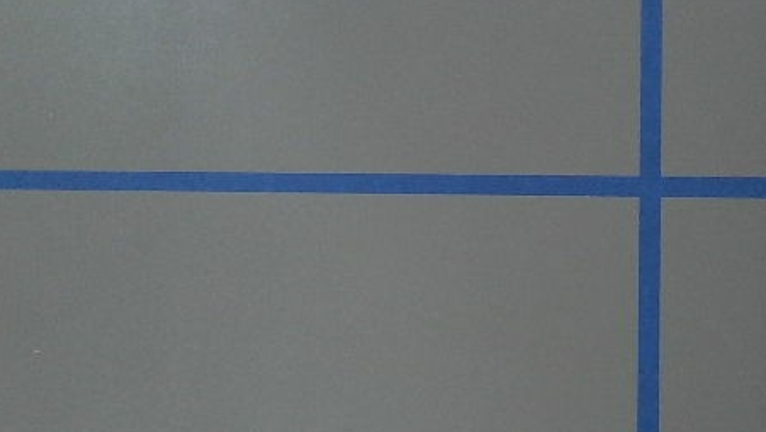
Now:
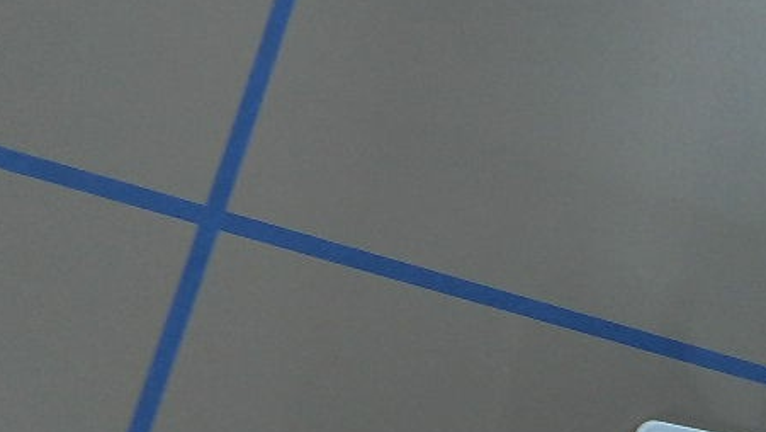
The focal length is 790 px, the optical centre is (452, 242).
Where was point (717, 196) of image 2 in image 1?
out of view
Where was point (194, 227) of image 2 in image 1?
[636, 200]
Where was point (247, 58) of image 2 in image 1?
[637, 15]
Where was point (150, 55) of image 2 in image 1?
[543, 44]
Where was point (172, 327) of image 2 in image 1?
[646, 306]
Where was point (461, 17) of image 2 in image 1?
out of view
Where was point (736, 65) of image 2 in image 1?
out of view
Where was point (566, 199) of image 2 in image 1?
out of view
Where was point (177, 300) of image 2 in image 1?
[643, 278]
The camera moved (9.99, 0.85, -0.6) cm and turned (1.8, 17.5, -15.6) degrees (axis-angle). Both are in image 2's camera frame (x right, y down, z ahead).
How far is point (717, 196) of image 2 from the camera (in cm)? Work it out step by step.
In image 1: out of view, so can't triangulate
Depth by eye ≈ 45.3 cm
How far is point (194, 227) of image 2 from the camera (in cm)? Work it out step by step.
In image 1: (636, 200)
Lens distortion: small
Corrected for the turn = (636, 200) rotated by (-1.8, -17.5, 15.6) degrees = (395, 243)
Shift in x = 395 − 194 = 201 px
Pixels from centre = 395 − 452 = -57 px
Depth = (focal length × move right − pixels from centre × move ahead) ÷ shift = (790 × 9.99 − (-57) × (-0.6)) ÷ 201 = (7892.1 − 34.2) ÷ 201 = 7857.9 ÷ 201 = 39.1 cm
